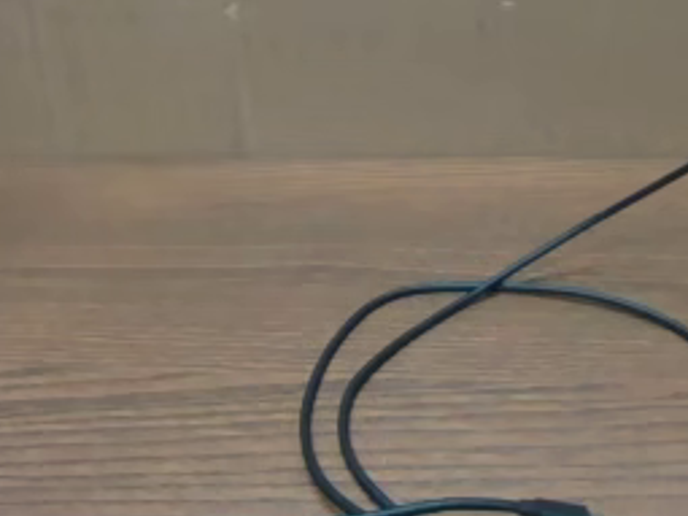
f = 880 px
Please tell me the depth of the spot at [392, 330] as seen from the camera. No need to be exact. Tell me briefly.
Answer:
Roughly 18 in.
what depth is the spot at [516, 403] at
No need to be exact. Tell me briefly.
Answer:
About 16 in.
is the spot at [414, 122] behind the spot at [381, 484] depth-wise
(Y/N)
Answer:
Y
